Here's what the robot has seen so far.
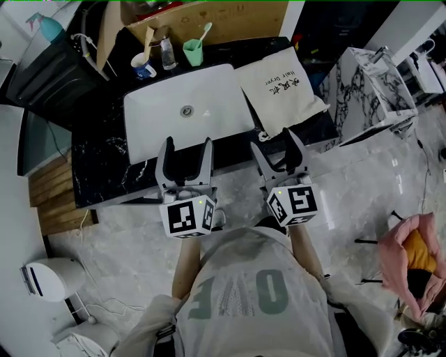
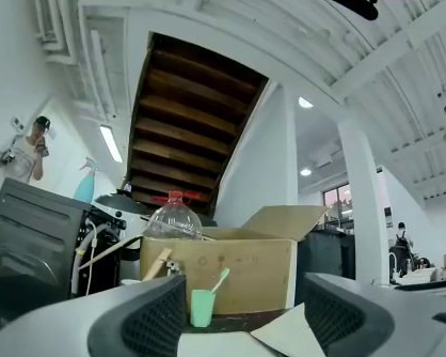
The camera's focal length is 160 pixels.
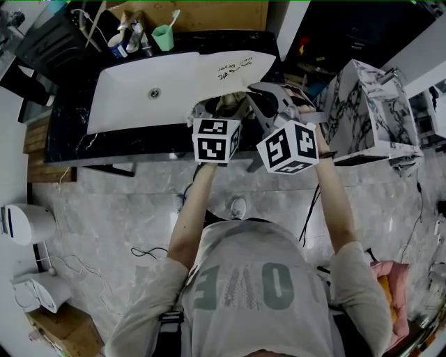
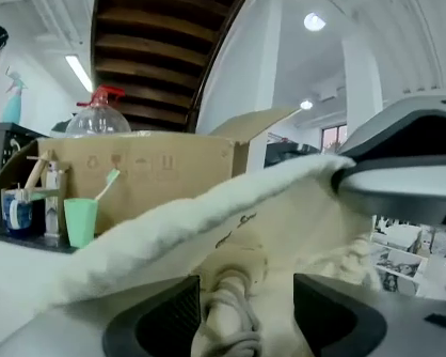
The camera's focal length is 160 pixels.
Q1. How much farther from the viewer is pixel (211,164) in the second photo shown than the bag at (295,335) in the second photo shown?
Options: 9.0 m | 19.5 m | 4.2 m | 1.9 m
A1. 1.9 m

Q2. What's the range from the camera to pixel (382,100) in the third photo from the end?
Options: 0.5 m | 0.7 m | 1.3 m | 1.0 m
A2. 1.3 m

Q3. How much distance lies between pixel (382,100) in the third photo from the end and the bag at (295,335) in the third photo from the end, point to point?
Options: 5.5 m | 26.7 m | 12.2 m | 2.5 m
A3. 2.5 m

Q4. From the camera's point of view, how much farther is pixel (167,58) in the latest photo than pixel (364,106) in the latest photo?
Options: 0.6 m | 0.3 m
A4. 0.6 m

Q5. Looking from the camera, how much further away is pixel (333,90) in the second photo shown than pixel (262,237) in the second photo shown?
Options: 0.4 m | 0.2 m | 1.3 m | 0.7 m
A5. 0.7 m

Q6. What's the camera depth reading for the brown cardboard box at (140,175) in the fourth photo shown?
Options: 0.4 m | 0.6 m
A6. 0.4 m

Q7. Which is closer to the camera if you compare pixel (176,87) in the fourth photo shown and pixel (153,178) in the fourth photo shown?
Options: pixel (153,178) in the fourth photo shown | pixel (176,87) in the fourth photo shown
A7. pixel (153,178) in the fourth photo shown

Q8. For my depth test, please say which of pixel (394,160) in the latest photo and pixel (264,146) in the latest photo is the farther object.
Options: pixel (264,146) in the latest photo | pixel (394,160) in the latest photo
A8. pixel (264,146) in the latest photo

